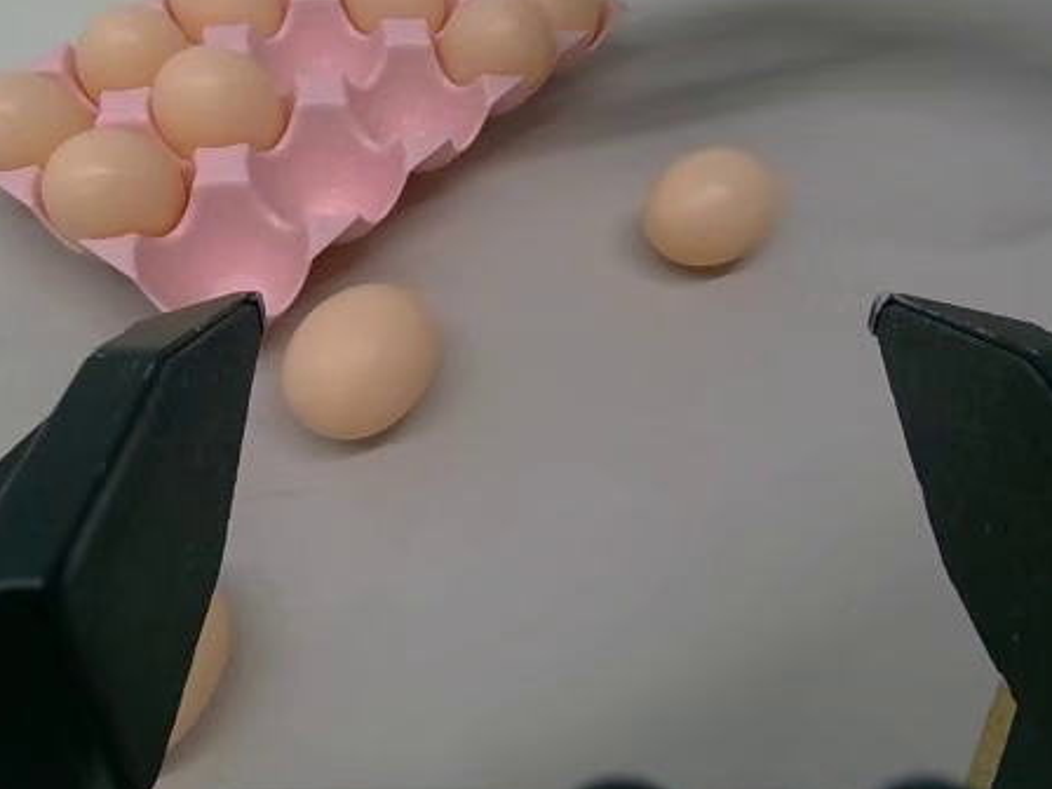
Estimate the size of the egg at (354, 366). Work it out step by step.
Actual span ≈ 4.5 cm
Edge pixels: (301, 420), (420, 301)
Span in the image = √((420 - 301)² + (420 - 301)²) = 168 px
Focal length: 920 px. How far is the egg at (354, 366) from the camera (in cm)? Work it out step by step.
Distance from the camera = focal length × actual span / span in the image = 920 × 4.5 / 168 = 24.6 cm
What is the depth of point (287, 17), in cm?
34.2
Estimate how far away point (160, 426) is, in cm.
7.2
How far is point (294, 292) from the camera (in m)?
0.267
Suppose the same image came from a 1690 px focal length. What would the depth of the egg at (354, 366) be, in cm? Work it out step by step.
Distance from the camera = focal length × actual span / span in the image = 1690 × 4.5 / 168 = 45.3 cm
